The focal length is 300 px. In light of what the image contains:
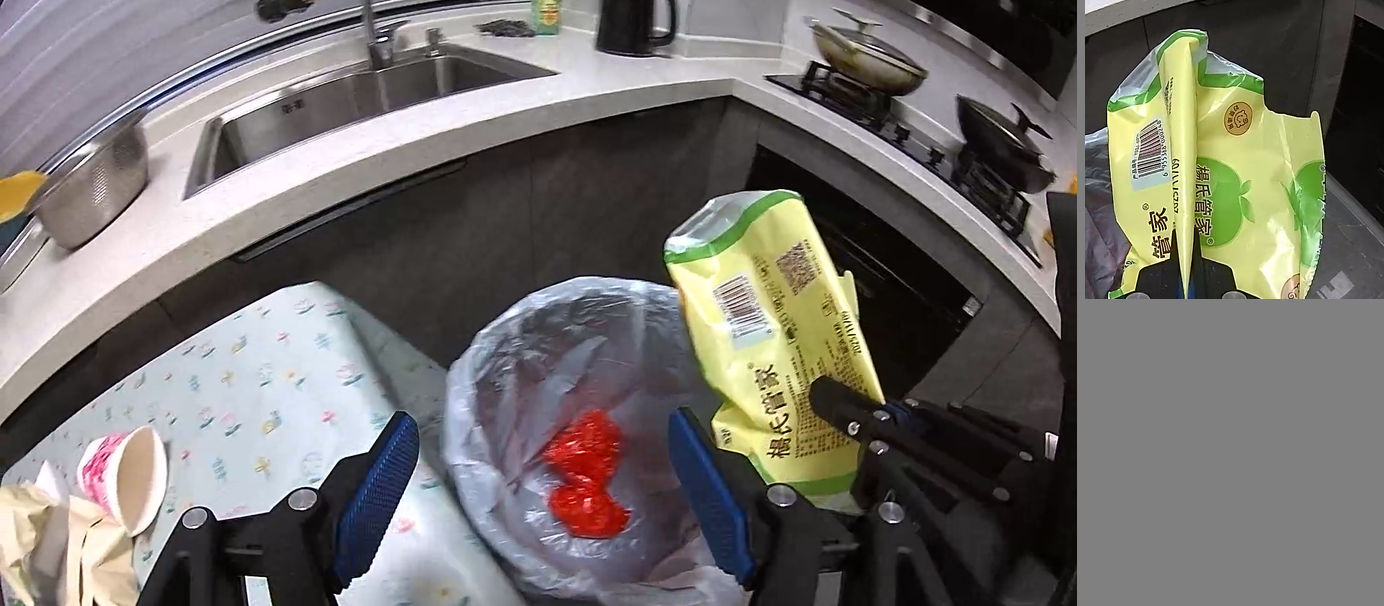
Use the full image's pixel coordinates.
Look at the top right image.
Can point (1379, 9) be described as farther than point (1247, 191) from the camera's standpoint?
Yes

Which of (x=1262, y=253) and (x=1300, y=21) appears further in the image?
(x=1300, y=21)

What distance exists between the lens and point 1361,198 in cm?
101.8

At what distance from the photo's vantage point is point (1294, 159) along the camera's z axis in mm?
155

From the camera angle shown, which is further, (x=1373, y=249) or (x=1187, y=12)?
(x=1373, y=249)

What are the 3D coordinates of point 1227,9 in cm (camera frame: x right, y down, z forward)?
(-0.7, -28.5, 58.1)

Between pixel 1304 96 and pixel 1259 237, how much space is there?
0.878 metres

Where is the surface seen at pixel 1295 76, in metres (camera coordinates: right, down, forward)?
(0.180, -0.212, 0.863)

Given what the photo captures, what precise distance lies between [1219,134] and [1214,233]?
4.8 centimetres

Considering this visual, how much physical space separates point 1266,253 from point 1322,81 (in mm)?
865

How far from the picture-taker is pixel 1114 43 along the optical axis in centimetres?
47.7

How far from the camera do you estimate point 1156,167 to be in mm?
151

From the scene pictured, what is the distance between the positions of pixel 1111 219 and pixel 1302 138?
292mm

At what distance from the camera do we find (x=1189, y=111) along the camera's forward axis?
11.7 cm

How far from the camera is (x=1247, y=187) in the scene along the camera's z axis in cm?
14.3

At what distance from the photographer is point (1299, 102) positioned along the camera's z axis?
96.9 centimetres

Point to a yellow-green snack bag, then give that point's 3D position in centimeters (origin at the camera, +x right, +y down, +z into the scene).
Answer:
(1234, 188), at (0.0, 1.8, 14.2)

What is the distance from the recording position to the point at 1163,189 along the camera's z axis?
0.146 meters
